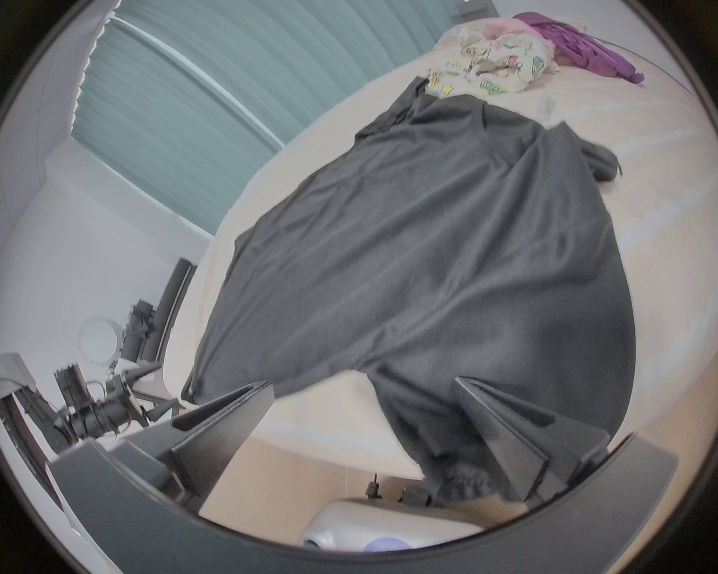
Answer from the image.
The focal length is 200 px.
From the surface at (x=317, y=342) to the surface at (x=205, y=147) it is 2131 millimetres.
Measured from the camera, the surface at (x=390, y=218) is 170 millimetres away.
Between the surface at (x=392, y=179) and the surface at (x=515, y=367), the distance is 203 millimetres.
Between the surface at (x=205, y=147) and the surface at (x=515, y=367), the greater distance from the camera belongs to the surface at (x=205, y=147).
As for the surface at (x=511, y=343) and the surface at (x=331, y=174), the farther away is the surface at (x=331, y=174).
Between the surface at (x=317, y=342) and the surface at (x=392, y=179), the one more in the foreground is the surface at (x=317, y=342).
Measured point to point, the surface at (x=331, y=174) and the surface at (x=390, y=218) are 198 millimetres apart.
